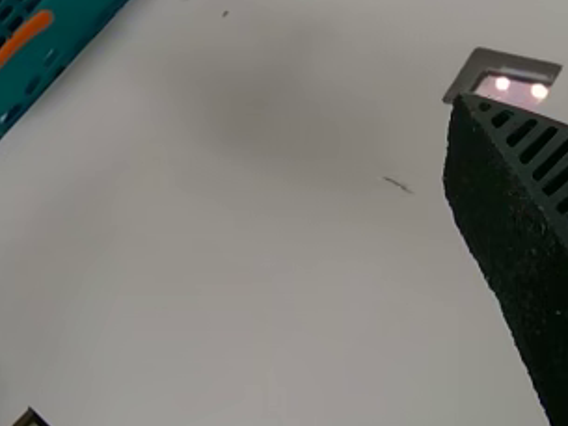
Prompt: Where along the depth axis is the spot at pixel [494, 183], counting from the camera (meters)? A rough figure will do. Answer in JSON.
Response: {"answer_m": 0.10}

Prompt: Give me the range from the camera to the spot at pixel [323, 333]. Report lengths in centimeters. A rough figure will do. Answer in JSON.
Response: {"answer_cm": 43}

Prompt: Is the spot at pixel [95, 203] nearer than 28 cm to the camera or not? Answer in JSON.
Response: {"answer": false}

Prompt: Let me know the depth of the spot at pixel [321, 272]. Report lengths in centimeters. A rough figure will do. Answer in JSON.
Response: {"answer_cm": 46}

